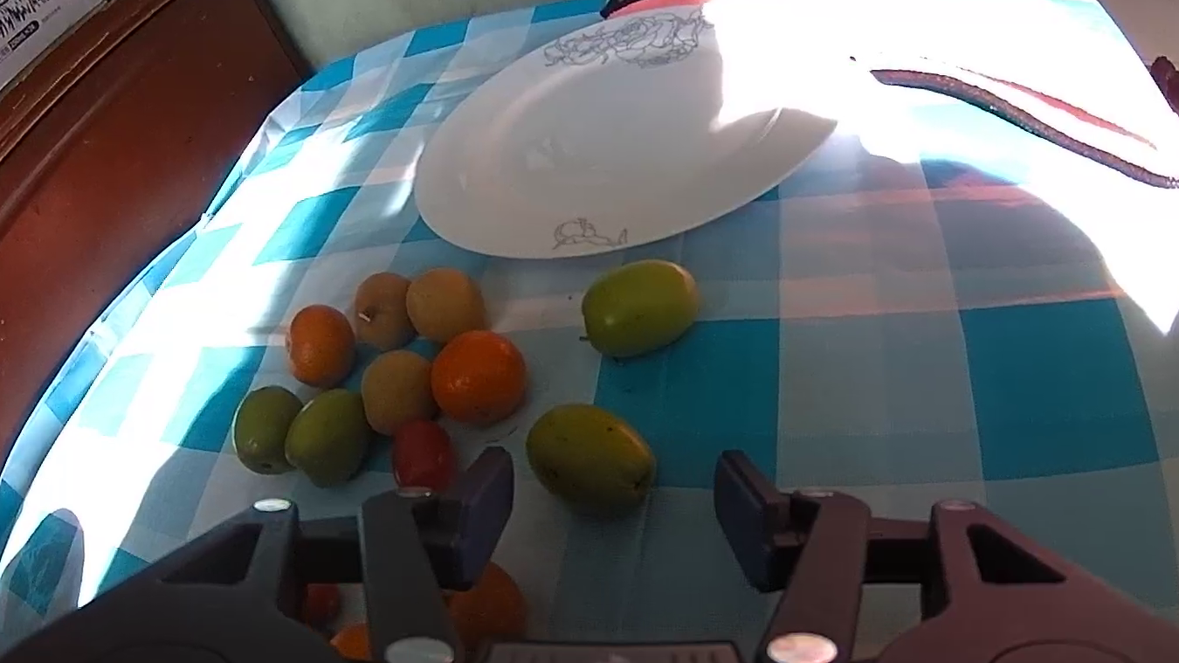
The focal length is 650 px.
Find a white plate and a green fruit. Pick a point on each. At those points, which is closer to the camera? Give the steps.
White plate: pixel (610, 139), depth ≈ 29.1 cm
Green fruit: pixel (644, 304), depth ≈ 19.3 cm
Depths: 19.3 < 29.1
Answer: green fruit
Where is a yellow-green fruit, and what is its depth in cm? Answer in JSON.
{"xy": [329, 438], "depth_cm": 19.8}
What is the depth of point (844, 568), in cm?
7.2
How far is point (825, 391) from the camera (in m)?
0.180
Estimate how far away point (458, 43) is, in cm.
45.4
